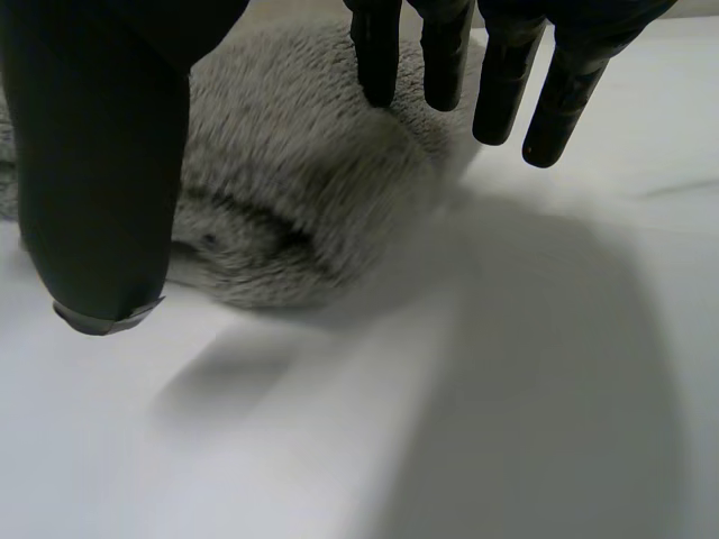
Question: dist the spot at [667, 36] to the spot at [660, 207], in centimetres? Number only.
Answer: 38.0

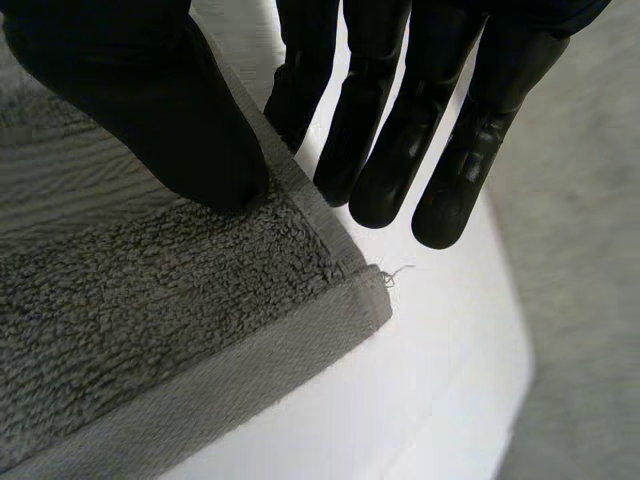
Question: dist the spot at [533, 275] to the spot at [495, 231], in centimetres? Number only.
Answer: 8.4

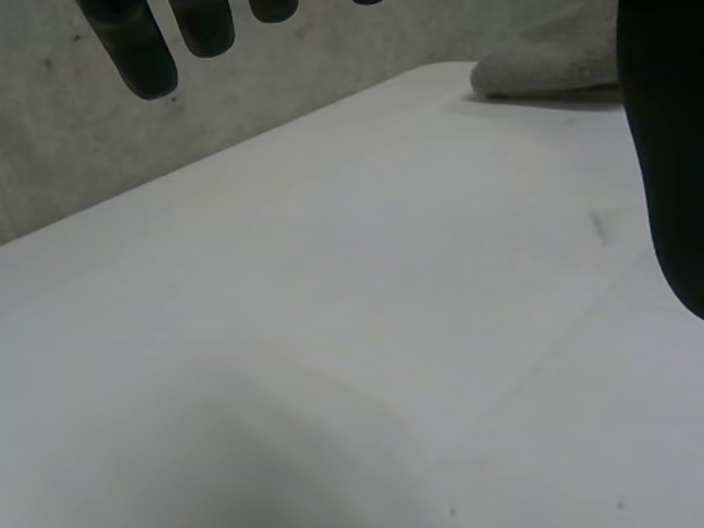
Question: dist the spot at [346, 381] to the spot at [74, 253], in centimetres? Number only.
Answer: 35.0

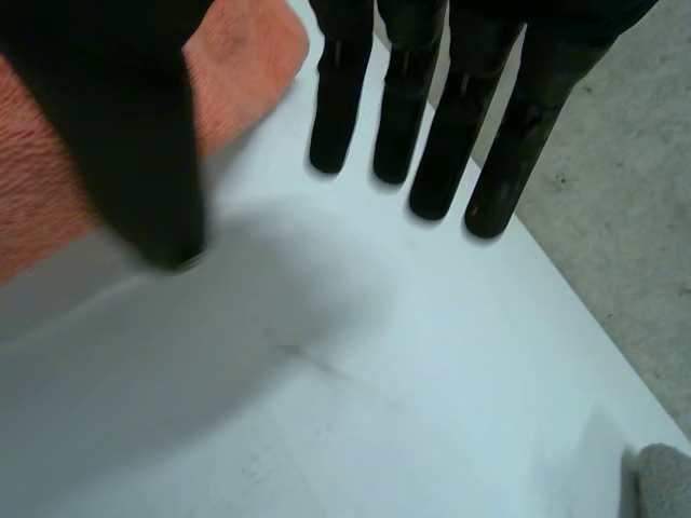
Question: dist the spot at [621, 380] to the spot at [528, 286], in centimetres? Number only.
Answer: 17.7

